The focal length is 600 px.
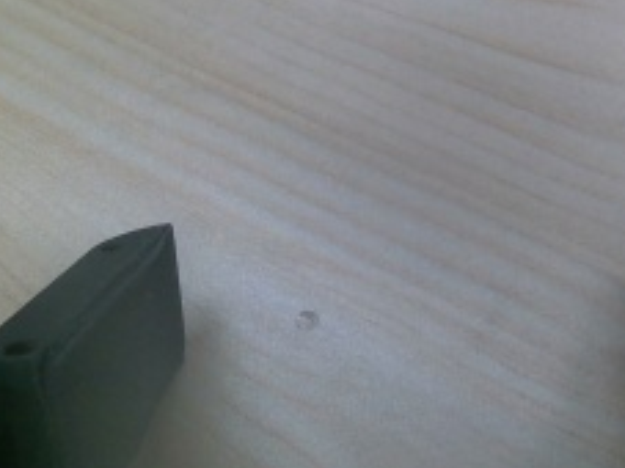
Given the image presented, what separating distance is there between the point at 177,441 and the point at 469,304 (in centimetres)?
5.4

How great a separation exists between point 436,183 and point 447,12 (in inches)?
1.88

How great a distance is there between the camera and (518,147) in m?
0.118

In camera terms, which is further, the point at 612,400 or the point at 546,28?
the point at 546,28

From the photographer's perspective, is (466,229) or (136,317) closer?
(136,317)

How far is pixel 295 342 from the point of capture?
4.08 inches

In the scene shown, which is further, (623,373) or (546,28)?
(546,28)

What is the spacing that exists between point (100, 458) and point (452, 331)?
0.059 metres

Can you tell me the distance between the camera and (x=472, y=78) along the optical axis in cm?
12.7

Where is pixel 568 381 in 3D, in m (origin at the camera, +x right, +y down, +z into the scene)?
(0.043, 0.025, 0.096)

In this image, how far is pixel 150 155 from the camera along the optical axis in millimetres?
124

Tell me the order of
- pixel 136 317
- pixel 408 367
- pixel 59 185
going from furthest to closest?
pixel 59 185 → pixel 408 367 → pixel 136 317

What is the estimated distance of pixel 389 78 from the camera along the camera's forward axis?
12.9cm

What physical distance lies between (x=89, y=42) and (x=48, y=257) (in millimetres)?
54

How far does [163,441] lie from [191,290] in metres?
0.026

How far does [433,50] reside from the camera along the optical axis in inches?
5.18

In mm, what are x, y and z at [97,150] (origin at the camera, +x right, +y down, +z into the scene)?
(-43, -17, 126)

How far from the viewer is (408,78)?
0.422ft

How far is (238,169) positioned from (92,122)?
0.112 ft

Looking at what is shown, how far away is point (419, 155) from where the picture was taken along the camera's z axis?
119 millimetres

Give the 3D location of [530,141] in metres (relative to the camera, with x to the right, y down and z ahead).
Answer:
(0.045, -0.019, 0.119)

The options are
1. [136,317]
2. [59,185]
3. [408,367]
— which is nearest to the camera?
[136,317]

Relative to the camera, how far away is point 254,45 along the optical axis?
5.36 inches
